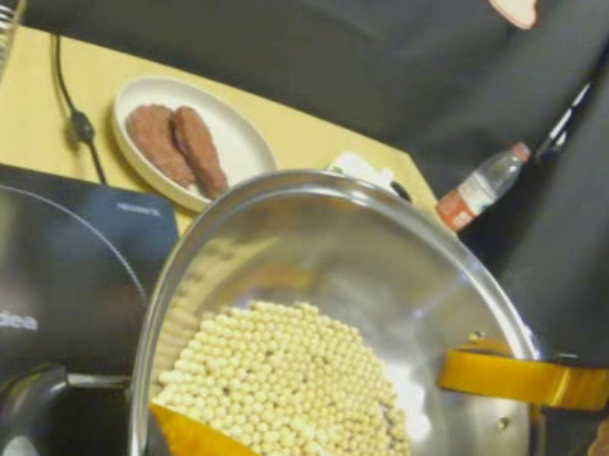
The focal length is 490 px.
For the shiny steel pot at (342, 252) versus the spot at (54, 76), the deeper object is the spot at (54, 76).
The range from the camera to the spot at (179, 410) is 7.7 inches.
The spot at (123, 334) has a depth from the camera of 11.4 inches.
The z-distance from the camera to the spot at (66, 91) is 18.2 inches.
